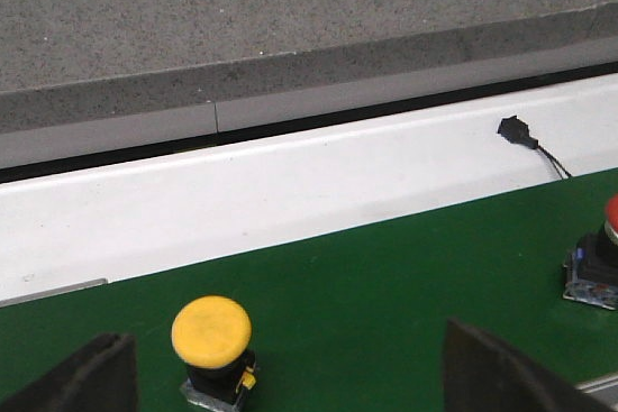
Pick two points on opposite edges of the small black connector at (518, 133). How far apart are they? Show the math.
Physical size ≈ 4.3 cm
Edge pixels: (501, 120), (537, 148)
Apparent size = √((537 − 501)² + (148 − 120)²) = 46 px
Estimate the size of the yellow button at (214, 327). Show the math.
Physical size ≈ 3.8 cm
Edge pixels: (183, 359), (239, 304)
Apparent size = √((239 − 183)² + (359 − 304)²) = 78 px
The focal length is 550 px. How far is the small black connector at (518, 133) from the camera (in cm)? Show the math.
Distance = focal length × physical size ÷ apparent size = 550 × 4.3 ÷ 46 = 51.4 cm
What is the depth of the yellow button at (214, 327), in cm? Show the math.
Distance = focal length × physical size ÷ apparent size = 550 × 3.8 ÷ 78 = 26.8 cm
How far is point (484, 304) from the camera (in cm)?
35.6
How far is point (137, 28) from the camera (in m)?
0.50
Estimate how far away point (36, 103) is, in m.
0.46
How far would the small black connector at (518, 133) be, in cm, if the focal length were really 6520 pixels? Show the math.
Distance = focal length × physical size ÷ apparent size = 6520 × 4.3 ÷ 46 = 609.5 cm
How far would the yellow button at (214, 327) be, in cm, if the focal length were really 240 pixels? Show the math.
Distance = focal length × physical size ÷ apparent size = 240 × 3.8 ÷ 78 = 11.7 cm
